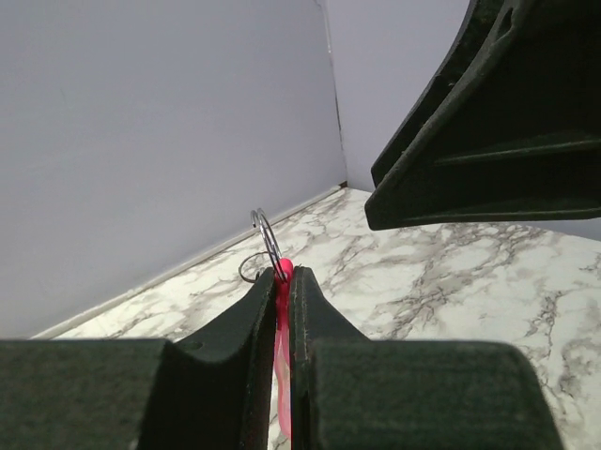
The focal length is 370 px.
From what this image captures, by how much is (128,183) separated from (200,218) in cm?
14.8

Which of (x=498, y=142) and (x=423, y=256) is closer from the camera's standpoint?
(x=498, y=142)

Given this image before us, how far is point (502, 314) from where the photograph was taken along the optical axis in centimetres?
43.9

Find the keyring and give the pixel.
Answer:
(265, 234)

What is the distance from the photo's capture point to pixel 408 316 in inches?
18.24

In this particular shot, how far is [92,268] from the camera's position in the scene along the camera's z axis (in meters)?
0.59

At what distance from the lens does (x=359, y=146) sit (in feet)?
2.87

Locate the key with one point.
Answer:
[281, 346]

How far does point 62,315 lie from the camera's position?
58.1 centimetres

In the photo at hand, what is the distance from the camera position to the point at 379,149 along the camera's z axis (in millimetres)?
833

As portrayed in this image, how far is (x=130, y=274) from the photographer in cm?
63.9

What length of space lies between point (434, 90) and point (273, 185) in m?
0.65

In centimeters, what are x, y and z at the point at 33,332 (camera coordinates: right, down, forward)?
(-41.6, 15.7, 55.9)

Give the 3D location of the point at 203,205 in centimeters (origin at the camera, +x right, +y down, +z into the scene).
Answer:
(-19.2, -4.6, 70.1)

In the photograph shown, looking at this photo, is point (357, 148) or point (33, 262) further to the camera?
point (357, 148)

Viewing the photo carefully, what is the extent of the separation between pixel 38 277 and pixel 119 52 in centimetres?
36.1

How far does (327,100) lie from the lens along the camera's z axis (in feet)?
2.78

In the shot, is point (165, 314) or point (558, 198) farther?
point (165, 314)

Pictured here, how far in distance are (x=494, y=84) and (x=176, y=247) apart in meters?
0.65
